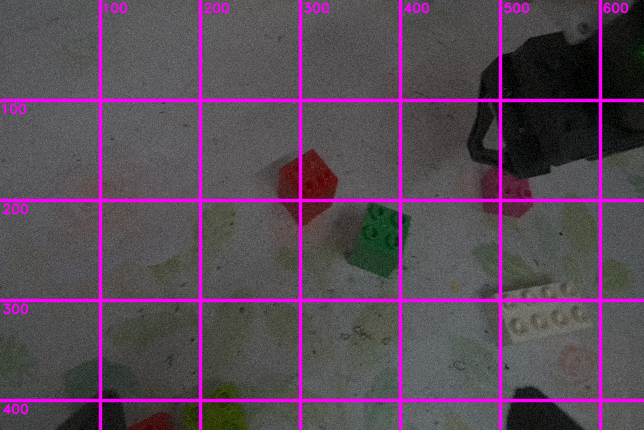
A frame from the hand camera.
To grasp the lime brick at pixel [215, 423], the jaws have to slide left.
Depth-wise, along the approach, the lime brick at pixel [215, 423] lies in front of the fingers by 0.078 m.
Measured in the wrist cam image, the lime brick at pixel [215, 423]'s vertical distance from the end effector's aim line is 0.119 m down.
